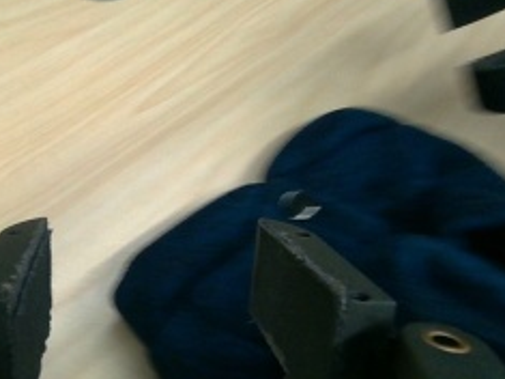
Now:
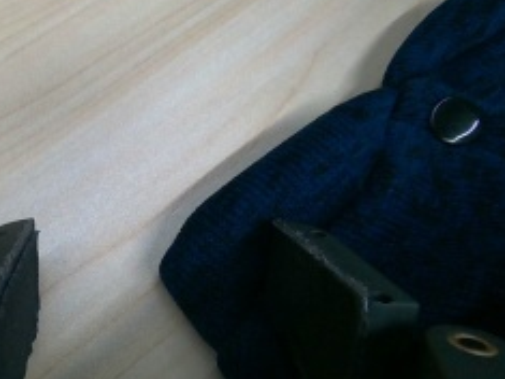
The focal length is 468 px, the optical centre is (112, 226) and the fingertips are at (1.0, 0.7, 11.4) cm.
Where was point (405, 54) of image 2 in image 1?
[277, 161]
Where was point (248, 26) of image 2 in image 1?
[171, 149]
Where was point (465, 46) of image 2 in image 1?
[311, 157]
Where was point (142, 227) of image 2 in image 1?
[94, 282]
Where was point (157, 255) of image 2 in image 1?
[110, 290]
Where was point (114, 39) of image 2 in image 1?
[81, 160]
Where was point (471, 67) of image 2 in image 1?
[313, 172]
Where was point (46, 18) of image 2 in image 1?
[36, 147]
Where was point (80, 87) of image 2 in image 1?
[57, 192]
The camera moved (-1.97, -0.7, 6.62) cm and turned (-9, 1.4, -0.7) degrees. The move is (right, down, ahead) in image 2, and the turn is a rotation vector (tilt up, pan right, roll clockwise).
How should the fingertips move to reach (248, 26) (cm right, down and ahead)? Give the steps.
In image 1: (171, 149)
Lens distortion: small
Corrected for the turn = (171, 149) rotated by (9, -1.4, 0.7) degrees = (163, 72)
Shift in x = 163 − 248 = -85 px
Pixels from centre = 163 − 112 = 51 px
Depth = (focal length × move right − pixels from centre × move ahead) ÷ shift = (468 × (-1.97) − 51 × 6.62) ÷ (-85) = (-921.96 − 337.62) ÷ (-85) = -1259.58 ÷ (-85) = 14.8 cm
Right of the camera = (x − centre x) × depth ÷ focal length = (248 − 112) × 14.8 ÷ 468 = 4.3 cm
Down from the camera = (y − centre y) × depth ÷ focal length = (26 − 226) × 14.8 ÷ 468 = -6.3 cm
Offset = (right, down, depth) − fingertips = (4.3, -6.3, 14.8) − (1.0, 0.7, 11.4) = (3.3, -7.0, 3.4) cm
Is that point where the fingertips would close? no
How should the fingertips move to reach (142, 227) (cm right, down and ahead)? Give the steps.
In image 1: (94, 282)
Lens distortion: small
Corrected for the turn = (94, 282) rotated by (9, -1.4, 0.7) degrees = (82, 208)
Shift in x = 82 − 142 = -60 px
Pixels from centre = 82 − 112 = -30 px
Depth = (focal length × move right − pixels from centre × move ahead) ÷ shift = (468 × (-1.97) − (-30) × 6.62) ÷ (-60) = (-921.96 − (-198.6)) ÷ (-60) = -723.36 ÷ (-60) = 12.1 cm
Right of the camera = (x − centre x) × depth ÷ focal length = (142 − 112) × 12.1 ÷ 468 = 0.8 cm
Down from the camera = (y − centre y) × depth ÷ focal length = (227 − 226) × 12.1 ÷ 468 = 0.0 cm
Offset = (right, down, depth) − fingertips = (0.8, 0.0, 12.1) − (1.0, 0.7, 11.4) = (-0.2, -0.7, 0.7) cm
Is that point where the fingertips would close? maybe
